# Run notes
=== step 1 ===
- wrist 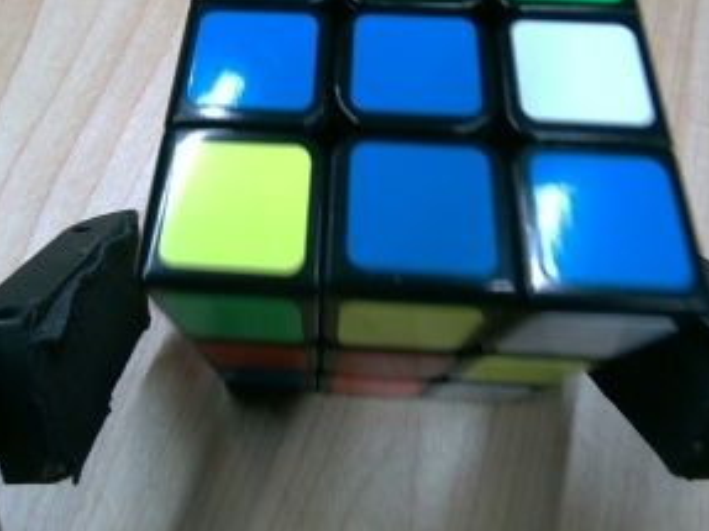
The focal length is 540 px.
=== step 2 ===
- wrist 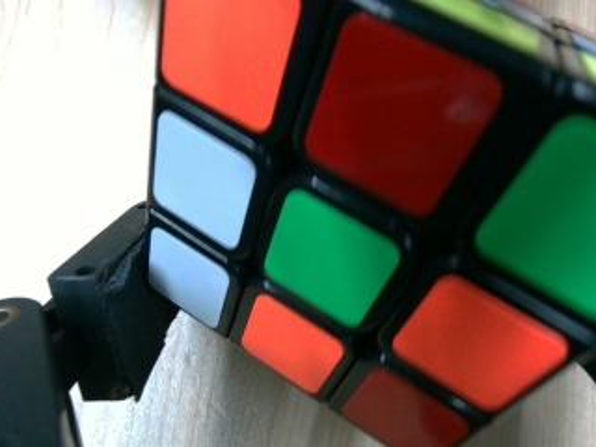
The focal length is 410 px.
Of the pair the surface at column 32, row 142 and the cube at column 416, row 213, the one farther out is the surface at column 32, row 142.
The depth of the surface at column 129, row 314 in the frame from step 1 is 87 mm.
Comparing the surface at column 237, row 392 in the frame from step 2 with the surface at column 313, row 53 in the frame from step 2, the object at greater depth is the surface at column 237, row 392 in the frame from step 2.
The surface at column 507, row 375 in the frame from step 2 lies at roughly 42 mm from the camera.
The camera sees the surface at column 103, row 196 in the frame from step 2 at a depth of 116 mm.
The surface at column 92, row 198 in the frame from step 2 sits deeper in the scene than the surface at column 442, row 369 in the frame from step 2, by 70 mm.
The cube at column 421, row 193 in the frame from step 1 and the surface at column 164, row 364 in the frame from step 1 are 69 mm apart.
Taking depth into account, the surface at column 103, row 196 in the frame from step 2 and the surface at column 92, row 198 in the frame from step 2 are 3 mm apart.
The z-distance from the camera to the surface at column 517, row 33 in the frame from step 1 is 65 mm.
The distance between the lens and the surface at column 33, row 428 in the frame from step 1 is 65 mm.
